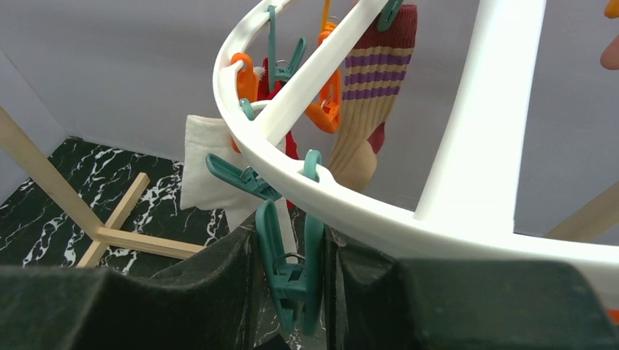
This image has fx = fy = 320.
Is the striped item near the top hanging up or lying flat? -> Hanging up
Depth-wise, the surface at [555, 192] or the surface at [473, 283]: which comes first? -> surface at [473, 283]
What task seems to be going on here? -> The gripper seems to be handling a clothespin on a white drying hanger.
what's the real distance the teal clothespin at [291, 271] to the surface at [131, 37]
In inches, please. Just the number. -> 19.4
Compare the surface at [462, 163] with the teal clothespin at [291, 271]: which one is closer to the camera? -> surface at [462, 163]
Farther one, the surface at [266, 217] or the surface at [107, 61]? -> surface at [107, 61]
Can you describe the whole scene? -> A white curved plastic frame fills much of the view, with teal and orange clothespins attached and some fabric items, including a striped one, hanging nearby. Dark gripper fingers are at the bottom edge, close to a teal clothespin. Behind are a plain grey wall, pale wooden bars and a dark surface with white veins.
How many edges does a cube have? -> Twelve
